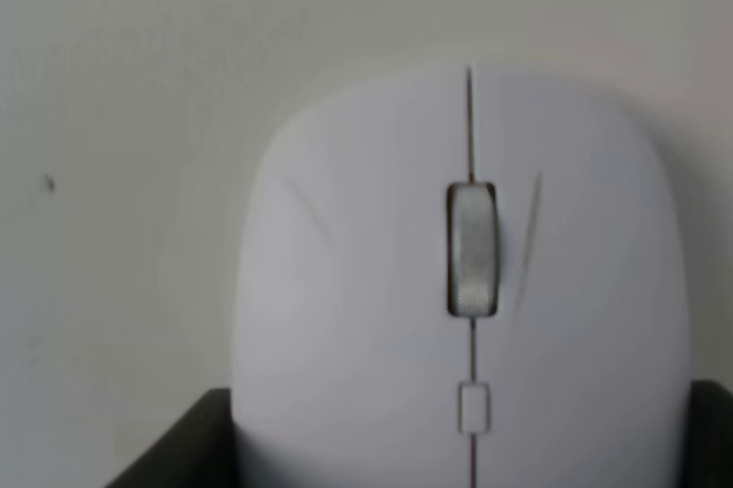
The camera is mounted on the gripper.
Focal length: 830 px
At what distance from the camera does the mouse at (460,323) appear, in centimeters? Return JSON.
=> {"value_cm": 10.0}
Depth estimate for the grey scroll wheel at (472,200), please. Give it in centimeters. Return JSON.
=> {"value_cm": 10.3}
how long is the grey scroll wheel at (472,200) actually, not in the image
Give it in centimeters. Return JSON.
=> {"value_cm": 1.7}
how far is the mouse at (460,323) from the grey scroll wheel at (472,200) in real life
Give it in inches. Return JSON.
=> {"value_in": 0.6}
